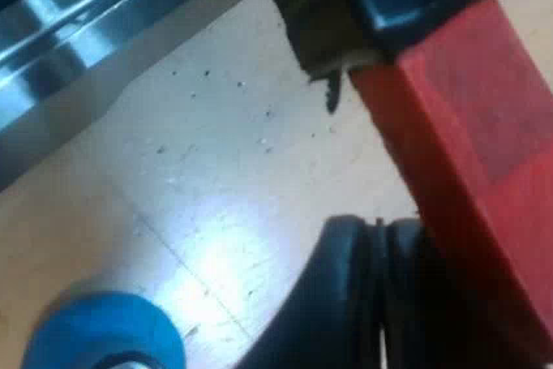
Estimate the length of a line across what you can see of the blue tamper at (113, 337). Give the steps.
True size ~ 4.7 cm
Edges: (30, 337), (181, 337)
Apparent size = 181 - 30 = 151 px
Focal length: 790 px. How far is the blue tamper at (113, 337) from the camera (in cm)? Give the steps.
Depth = focal length * true size / apparent size = 790 * 4.7 / 151 = 24.6 cm
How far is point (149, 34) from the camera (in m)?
0.249
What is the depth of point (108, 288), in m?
0.267
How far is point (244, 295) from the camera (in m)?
0.284
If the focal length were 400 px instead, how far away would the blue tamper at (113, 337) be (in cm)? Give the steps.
Depth = focal length * true size / apparent size = 400 * 4.7 / 151 = 12.5 cm
